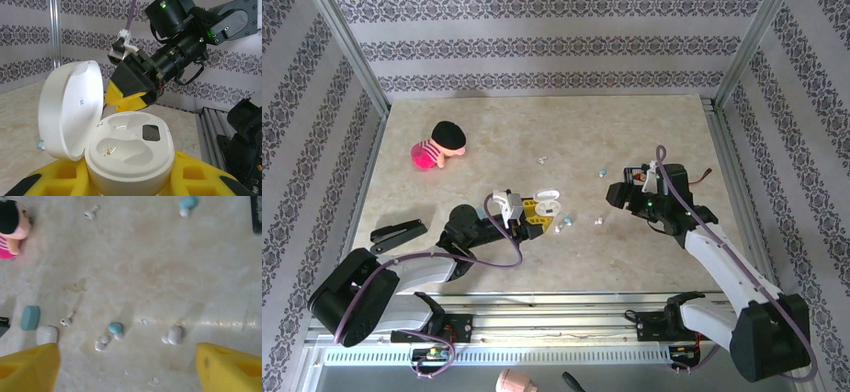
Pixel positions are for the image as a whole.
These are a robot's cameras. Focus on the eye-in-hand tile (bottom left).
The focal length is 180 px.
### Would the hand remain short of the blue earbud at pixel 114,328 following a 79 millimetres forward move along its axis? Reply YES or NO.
YES.

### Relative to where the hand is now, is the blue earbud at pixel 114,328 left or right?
left

